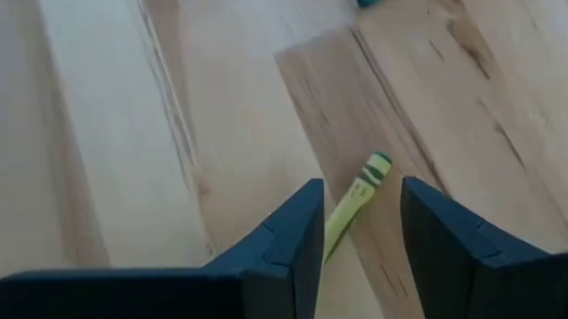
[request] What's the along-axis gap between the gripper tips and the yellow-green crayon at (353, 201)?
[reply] Approx. 23 mm.
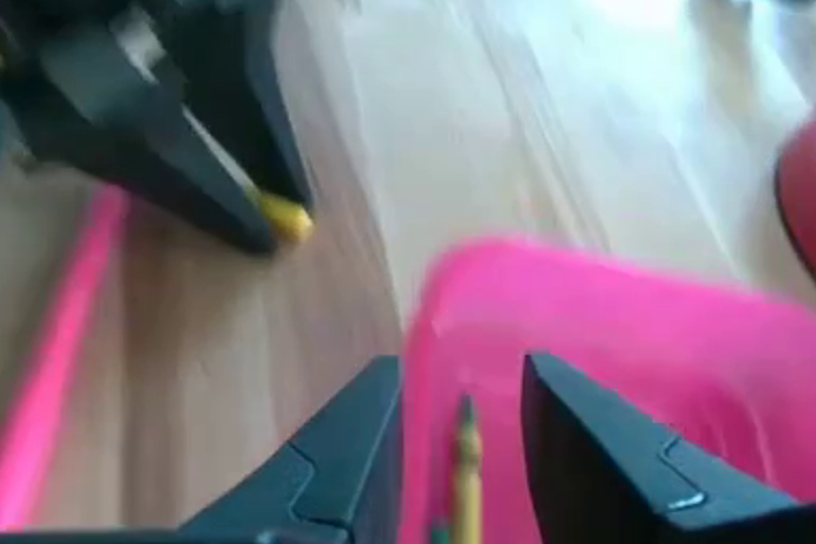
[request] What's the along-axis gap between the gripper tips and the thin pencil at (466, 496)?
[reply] Approx. 63 mm.
